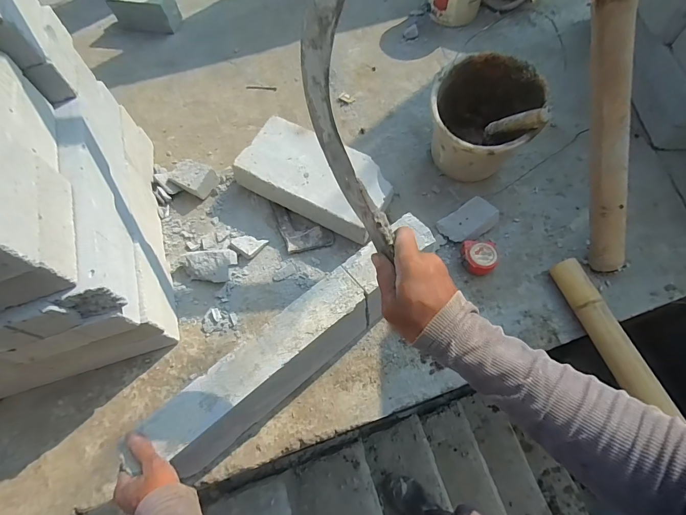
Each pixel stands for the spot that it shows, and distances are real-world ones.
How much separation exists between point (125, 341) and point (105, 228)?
0.226 meters

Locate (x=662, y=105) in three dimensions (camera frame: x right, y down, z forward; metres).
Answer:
(0.859, -0.407, 0.954)

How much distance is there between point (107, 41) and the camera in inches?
51.50

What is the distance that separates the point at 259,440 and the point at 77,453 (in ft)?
1.145

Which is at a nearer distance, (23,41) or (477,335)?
(477,335)

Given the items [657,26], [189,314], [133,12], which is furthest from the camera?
[133,12]

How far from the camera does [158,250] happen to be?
821mm

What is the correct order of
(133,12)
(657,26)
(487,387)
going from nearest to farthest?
(487,387) < (657,26) < (133,12)

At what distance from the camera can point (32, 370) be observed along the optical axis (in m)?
0.646

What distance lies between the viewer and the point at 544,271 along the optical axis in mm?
817

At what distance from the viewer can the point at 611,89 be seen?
25.42 inches

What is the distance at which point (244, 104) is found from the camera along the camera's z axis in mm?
1102

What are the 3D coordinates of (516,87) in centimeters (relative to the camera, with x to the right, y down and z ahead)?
(42.1, -41.1, 86.2)

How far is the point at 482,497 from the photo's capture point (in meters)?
1.378

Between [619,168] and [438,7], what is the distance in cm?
87.0

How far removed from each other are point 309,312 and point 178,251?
17.94 inches

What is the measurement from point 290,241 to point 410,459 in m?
0.923

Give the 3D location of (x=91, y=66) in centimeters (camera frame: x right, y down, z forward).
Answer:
(-84.6, -64.1, 119.7)

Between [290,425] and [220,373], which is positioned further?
[290,425]

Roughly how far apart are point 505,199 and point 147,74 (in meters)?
1.193

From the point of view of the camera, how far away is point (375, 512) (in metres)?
1.035

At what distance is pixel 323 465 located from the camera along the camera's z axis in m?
1.076

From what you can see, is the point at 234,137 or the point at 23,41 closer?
the point at 23,41
